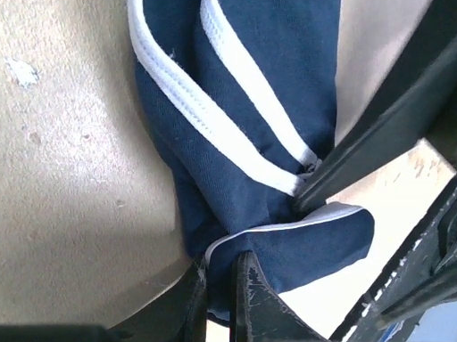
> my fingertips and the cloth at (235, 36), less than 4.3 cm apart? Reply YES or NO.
NO.
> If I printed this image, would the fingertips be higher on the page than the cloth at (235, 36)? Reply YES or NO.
NO.
